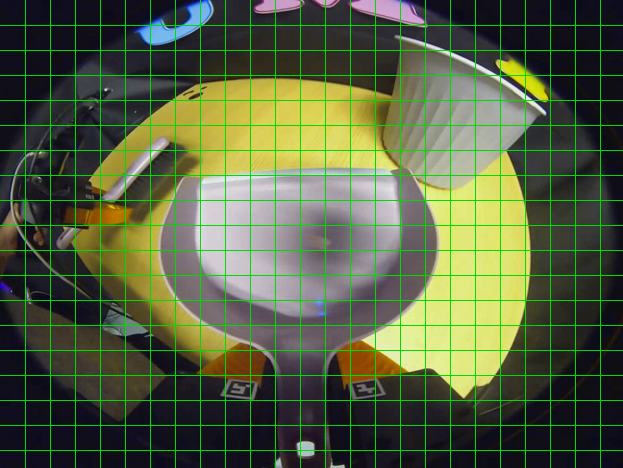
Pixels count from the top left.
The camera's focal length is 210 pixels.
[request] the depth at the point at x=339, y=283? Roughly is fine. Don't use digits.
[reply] sixteen centimetres
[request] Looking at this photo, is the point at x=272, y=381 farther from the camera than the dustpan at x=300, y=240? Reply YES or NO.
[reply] NO
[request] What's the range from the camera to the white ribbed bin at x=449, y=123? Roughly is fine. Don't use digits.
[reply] sixteen centimetres
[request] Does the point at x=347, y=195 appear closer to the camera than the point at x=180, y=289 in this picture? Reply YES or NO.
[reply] NO
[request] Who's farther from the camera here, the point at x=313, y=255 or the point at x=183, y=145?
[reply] the point at x=183, y=145
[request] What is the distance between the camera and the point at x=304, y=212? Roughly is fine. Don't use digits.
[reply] seventeen centimetres
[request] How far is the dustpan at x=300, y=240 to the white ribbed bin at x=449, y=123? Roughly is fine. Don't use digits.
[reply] twenty-two centimetres
